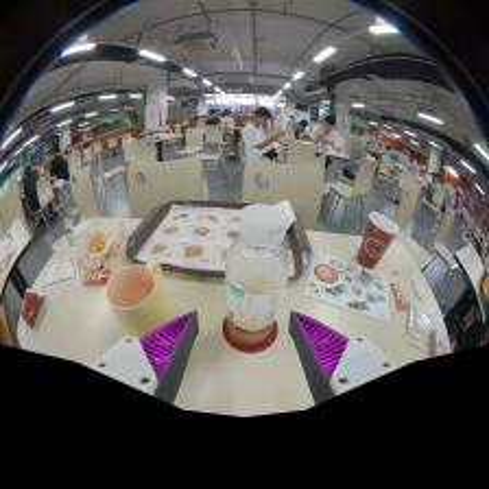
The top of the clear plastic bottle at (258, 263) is 20.8 cm above the table.
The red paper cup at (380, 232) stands 12.0 cm high.
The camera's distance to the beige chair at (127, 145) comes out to 262.2 cm.
